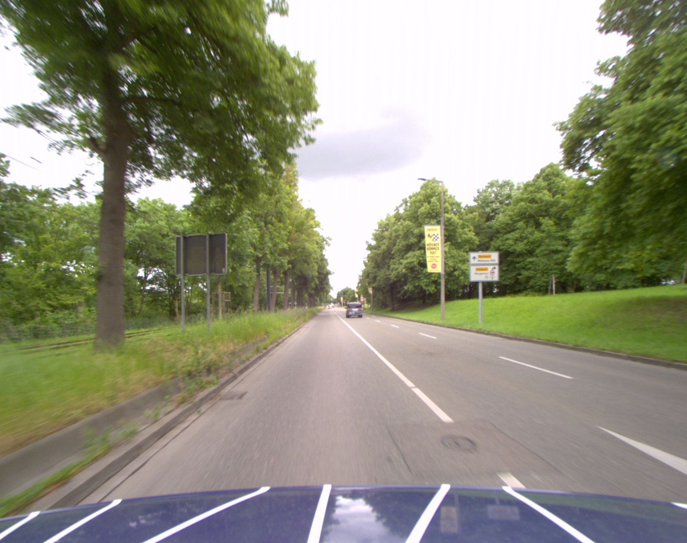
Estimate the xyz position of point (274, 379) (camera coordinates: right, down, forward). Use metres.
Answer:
(-1.61, 2.52, 7.89)

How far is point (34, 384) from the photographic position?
3.62 metres

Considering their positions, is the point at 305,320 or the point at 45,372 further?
the point at 305,320

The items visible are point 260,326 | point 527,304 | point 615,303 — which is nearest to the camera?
point 260,326

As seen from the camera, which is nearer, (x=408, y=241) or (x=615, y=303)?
(x=615, y=303)

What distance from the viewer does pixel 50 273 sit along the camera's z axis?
90.8ft

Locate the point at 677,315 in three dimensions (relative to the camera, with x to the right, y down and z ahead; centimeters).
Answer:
(1221, 167, 1328)

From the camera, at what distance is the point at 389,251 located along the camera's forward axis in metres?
54.4

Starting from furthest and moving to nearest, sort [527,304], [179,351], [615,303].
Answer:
[527,304], [615,303], [179,351]

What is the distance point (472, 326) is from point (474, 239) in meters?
27.4

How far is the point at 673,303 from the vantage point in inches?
573

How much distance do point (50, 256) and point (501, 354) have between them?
1314 inches

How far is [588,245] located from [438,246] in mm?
12673

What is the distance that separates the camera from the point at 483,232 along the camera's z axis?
5558cm

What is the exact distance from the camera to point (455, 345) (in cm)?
1225

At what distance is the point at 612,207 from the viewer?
50.1 feet

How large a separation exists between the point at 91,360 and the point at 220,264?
181 inches

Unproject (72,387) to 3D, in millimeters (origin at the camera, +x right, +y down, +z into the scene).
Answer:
(-3477, 1481, 4195)

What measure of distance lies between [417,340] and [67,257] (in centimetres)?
3035

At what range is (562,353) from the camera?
10809 millimetres

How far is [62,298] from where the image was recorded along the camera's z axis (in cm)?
2749

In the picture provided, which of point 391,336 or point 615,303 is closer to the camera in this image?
point 391,336

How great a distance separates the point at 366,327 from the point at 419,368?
1336 centimetres
